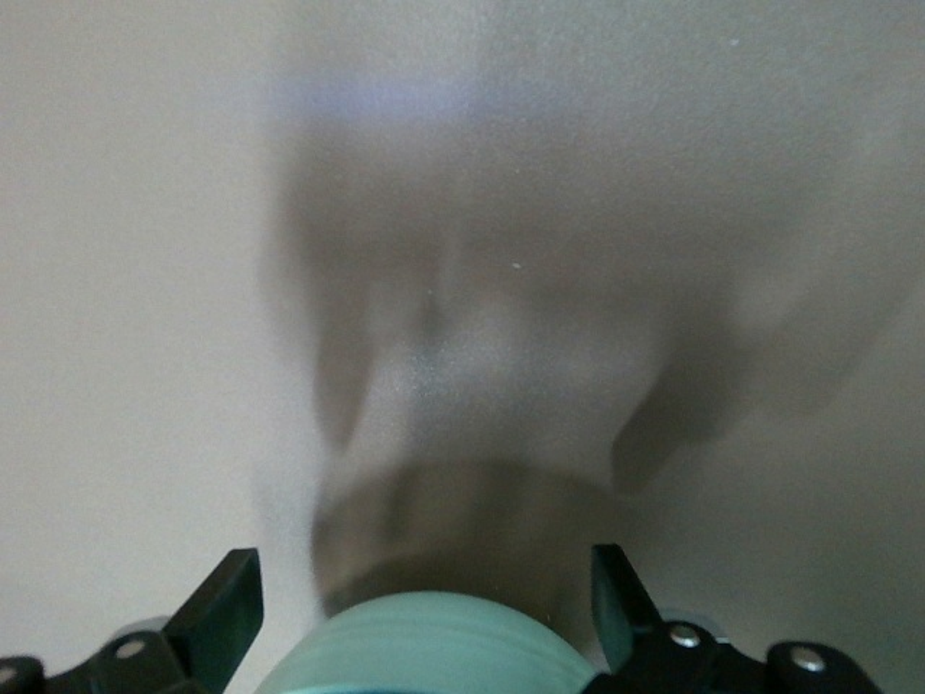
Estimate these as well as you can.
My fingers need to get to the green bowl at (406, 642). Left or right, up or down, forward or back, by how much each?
0.5 cm to the left, 1.6 cm down and 1.8 cm back to get there.

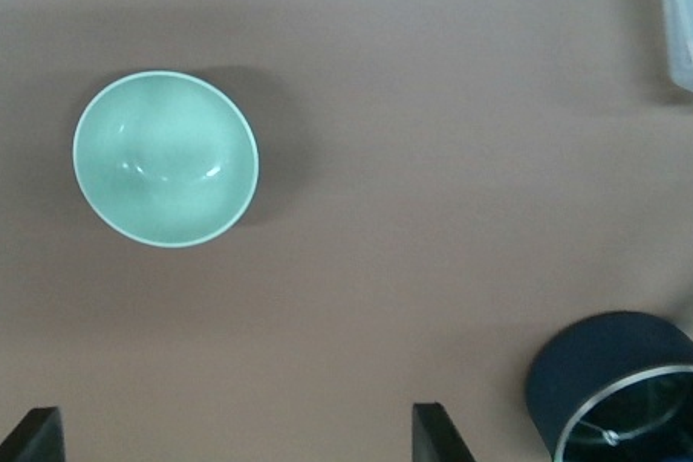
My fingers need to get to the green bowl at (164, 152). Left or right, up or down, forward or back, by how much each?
7.7 cm to the left, 5.9 cm up and 31.5 cm forward to get there.

